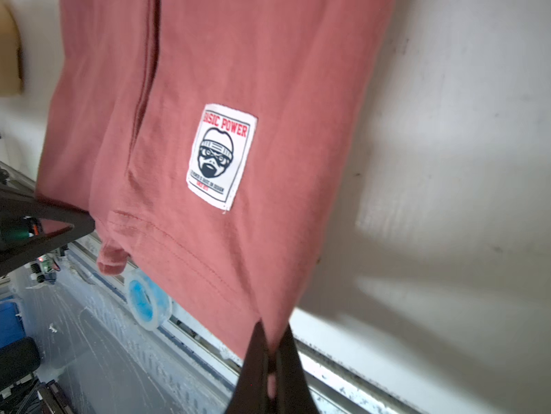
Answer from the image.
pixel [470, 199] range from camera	7.9 cm
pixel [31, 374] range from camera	56.4 cm
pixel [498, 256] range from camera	7.9 cm
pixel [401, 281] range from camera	9.7 cm
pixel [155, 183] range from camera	13.9 cm
